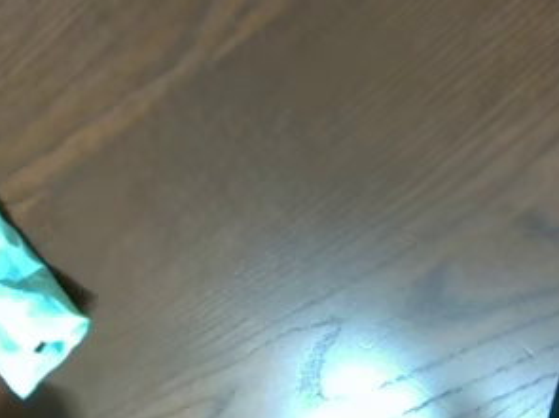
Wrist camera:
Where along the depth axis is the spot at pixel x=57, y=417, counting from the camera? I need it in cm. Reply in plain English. Close to 43.1 cm.
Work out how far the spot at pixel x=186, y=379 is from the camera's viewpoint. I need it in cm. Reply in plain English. About 41.2 cm.
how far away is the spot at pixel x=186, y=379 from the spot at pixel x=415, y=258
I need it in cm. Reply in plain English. Around 17.1 cm.
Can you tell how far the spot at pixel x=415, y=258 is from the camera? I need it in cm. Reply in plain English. The spot at pixel x=415, y=258 sits about 38.0 cm away.
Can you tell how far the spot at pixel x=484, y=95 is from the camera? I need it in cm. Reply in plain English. About 36.1 cm.
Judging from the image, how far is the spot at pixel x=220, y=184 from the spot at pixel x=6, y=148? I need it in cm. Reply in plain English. Roughly 15.2 cm.
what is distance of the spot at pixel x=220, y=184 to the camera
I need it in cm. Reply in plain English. Depth: 39.0 cm.
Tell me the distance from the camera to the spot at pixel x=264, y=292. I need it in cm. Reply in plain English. Depth: 39.6 cm.
